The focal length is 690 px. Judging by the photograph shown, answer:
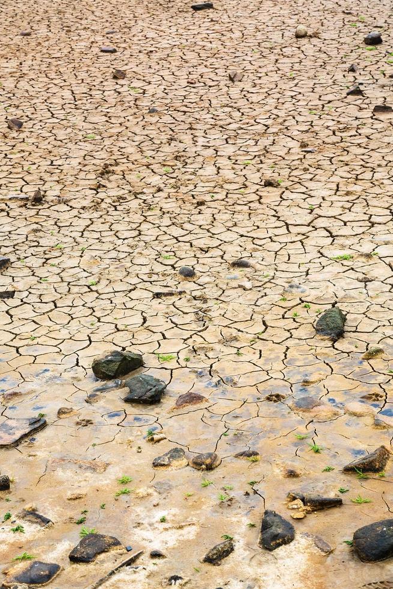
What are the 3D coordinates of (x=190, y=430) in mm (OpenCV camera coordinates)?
(-31, 703, 3582)

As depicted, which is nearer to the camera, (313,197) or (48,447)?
(48,447)

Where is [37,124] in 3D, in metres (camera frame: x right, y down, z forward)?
(-1.93, -2.05, 8.38)

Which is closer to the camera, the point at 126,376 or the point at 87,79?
the point at 126,376

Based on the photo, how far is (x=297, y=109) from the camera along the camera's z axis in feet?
26.6

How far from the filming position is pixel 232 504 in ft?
9.73

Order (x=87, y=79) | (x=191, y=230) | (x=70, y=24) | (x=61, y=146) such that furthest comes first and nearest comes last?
(x=70, y=24), (x=87, y=79), (x=61, y=146), (x=191, y=230)

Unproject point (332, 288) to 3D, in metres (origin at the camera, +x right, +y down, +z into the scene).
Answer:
(0.96, -0.04, 4.89)

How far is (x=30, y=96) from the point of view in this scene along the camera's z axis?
922 cm

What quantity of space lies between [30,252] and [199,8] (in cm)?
788

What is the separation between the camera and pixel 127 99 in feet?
29.2

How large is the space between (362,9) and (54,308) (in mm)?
8676

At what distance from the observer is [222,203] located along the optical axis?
6.38 meters

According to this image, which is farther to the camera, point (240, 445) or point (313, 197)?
point (313, 197)

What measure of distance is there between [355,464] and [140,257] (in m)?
3.03

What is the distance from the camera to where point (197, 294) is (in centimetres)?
504

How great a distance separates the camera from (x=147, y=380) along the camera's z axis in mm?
3961

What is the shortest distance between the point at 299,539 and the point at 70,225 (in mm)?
4176

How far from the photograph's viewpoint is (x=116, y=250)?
19.0 ft

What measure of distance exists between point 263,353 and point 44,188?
361 cm

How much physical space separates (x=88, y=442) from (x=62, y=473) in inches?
10.7

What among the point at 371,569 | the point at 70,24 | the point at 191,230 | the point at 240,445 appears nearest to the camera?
the point at 371,569

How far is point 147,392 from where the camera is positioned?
3.86 meters
